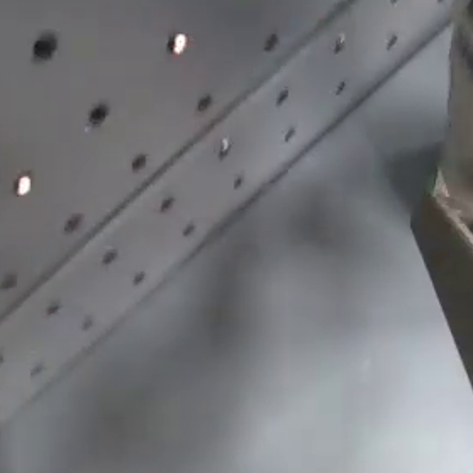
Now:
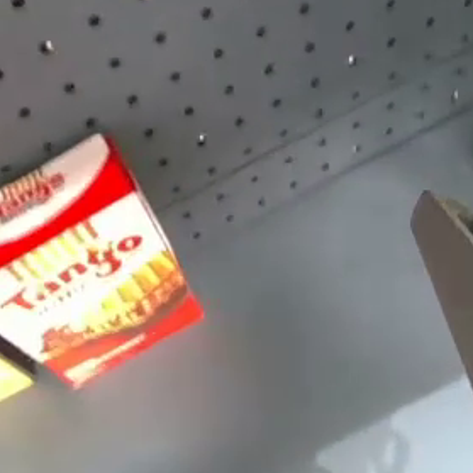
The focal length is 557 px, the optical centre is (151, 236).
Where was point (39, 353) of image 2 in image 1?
out of view
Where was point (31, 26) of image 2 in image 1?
out of view
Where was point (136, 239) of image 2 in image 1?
out of view
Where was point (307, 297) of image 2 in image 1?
out of view
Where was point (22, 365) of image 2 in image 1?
out of view
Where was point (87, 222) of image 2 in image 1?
out of view
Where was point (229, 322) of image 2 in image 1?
out of view
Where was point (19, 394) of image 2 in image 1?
out of view
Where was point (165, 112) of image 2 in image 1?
out of view
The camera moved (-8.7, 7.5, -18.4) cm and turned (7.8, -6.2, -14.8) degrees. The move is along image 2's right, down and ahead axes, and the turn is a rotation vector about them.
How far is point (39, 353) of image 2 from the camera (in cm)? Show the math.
Match in image 1: out of view, so can't triangulate
Estimated depth: about 31.8 cm
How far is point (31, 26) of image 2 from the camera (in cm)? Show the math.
Match in image 1: out of view, so can't triangulate
Estimated depth: about 23.4 cm
